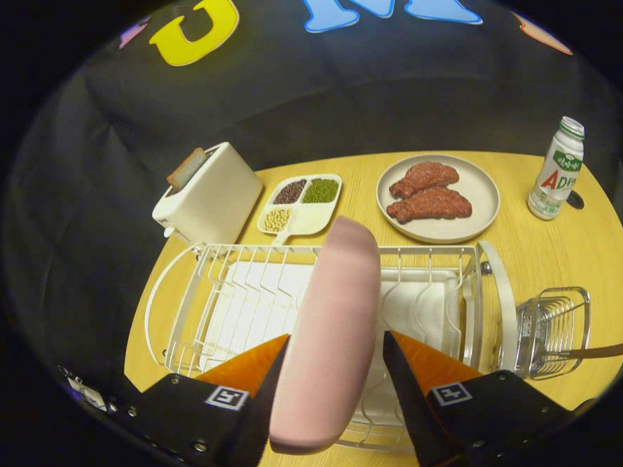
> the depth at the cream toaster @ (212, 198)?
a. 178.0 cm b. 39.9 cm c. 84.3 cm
b.
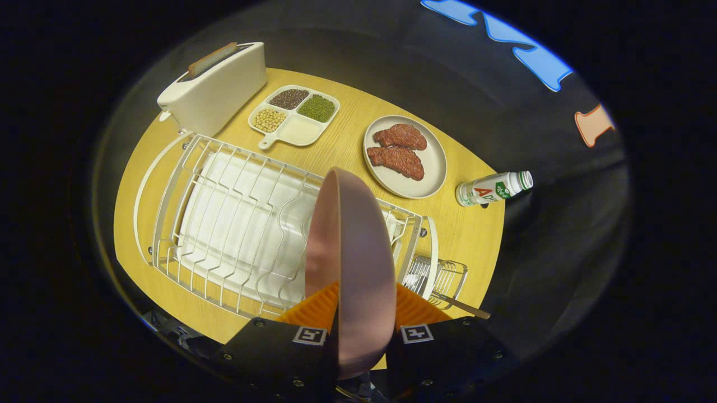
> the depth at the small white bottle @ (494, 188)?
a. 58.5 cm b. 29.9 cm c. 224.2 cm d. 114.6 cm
b.
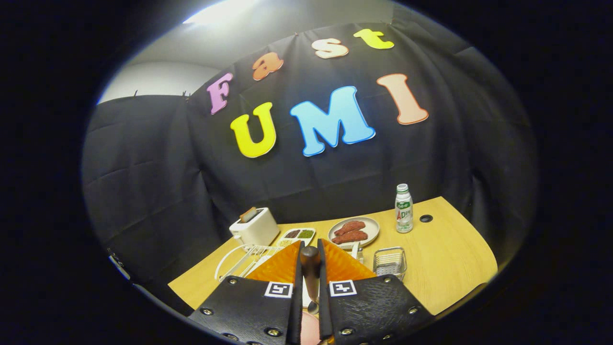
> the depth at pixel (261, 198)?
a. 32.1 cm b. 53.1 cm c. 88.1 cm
c.
